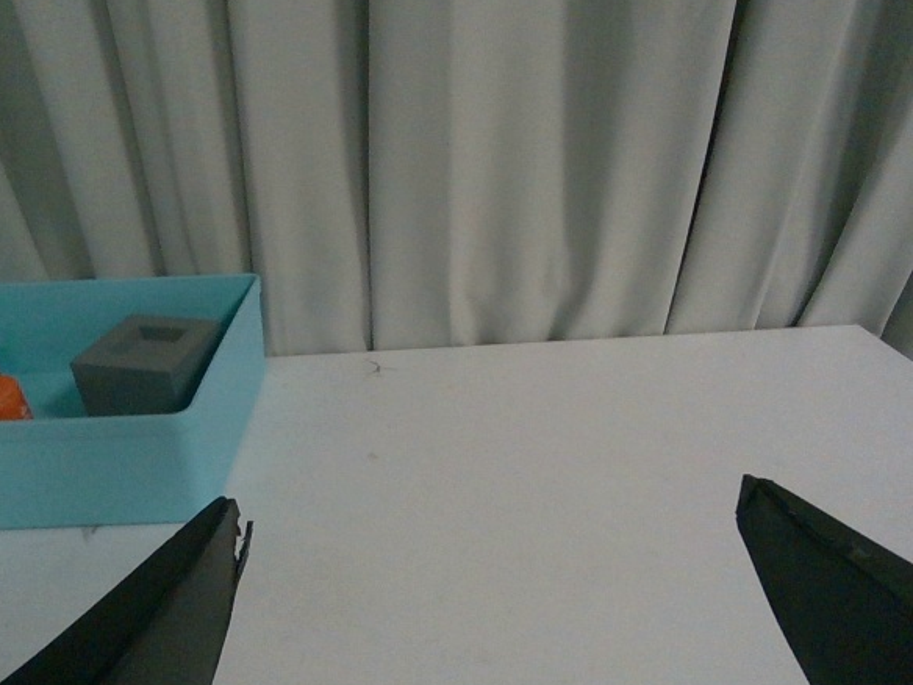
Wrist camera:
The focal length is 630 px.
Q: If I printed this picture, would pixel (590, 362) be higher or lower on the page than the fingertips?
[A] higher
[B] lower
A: A
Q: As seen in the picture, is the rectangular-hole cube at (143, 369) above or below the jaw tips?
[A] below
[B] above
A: B
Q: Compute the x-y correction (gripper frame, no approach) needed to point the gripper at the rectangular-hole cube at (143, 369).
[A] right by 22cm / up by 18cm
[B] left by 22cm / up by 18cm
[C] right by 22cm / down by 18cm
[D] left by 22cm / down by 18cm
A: D
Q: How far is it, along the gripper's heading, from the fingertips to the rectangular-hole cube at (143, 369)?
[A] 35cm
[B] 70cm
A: A
